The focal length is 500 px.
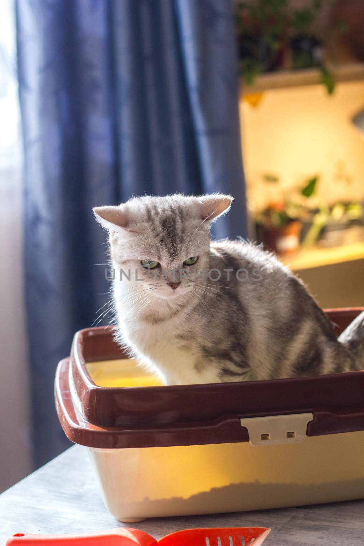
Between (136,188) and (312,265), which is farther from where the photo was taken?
(312,265)

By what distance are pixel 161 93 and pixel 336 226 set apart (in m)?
1.06

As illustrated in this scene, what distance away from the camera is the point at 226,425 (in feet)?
2.09

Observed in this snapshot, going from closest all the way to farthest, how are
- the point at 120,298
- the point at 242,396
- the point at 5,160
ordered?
the point at 242,396, the point at 120,298, the point at 5,160

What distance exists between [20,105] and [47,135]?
0.37 ft

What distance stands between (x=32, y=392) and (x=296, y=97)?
5.90 feet

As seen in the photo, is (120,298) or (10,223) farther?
(10,223)

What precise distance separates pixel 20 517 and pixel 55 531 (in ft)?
0.23

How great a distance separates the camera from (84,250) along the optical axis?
5.19ft

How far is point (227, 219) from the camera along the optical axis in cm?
167

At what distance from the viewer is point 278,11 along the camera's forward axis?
6.66 feet

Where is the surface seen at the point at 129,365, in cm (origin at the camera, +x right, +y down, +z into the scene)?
(-11, 19, 105)

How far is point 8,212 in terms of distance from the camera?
59.9 inches

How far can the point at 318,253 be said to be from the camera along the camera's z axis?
7.19 ft

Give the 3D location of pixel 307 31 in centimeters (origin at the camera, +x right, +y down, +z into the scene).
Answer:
(53, -101, 210)

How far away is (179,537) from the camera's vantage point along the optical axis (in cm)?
62

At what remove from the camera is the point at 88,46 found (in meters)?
1.50

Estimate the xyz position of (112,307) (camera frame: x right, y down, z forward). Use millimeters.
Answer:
(-141, 69, 1014)

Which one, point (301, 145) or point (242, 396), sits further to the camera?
point (301, 145)

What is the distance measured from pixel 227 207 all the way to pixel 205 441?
431 millimetres

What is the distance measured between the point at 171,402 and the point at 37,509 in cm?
29

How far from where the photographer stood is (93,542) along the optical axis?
607mm

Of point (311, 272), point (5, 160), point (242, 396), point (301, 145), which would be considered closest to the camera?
point (242, 396)
